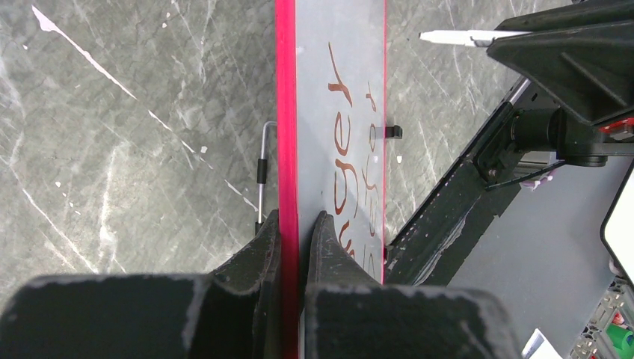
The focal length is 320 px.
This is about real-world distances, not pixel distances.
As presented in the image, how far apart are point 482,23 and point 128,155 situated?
489mm

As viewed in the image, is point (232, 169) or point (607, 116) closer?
point (607, 116)

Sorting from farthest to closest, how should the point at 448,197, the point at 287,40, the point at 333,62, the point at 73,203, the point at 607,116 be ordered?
the point at 448,197 > the point at 73,203 > the point at 607,116 > the point at 333,62 > the point at 287,40

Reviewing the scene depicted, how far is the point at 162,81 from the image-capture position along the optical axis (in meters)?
0.31

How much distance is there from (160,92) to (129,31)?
0.190ft

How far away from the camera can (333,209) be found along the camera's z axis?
0.16 metres

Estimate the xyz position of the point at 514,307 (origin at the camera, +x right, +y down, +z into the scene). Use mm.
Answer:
(345, 219, 555)

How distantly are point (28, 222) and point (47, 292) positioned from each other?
0.33m

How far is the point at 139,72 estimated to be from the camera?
0.979 feet

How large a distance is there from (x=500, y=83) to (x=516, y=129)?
7.5 cm

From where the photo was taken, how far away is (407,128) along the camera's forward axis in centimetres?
42.6

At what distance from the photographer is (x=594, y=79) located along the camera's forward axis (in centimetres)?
18.1

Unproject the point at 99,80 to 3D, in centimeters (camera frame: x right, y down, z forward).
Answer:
(-19.5, -9.1, 28.7)

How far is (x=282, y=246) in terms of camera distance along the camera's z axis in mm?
115

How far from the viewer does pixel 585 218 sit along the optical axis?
617 millimetres

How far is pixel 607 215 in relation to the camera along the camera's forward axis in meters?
0.60

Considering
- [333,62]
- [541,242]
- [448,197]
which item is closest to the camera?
[333,62]

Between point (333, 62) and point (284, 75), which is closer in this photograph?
point (284, 75)

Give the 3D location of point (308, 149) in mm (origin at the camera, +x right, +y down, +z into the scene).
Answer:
(-3, -12, 124)

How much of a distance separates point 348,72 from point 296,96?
0.08 m

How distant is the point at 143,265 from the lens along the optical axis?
1.043ft

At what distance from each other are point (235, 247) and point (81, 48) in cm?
23.3

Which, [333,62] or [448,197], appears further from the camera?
[448,197]
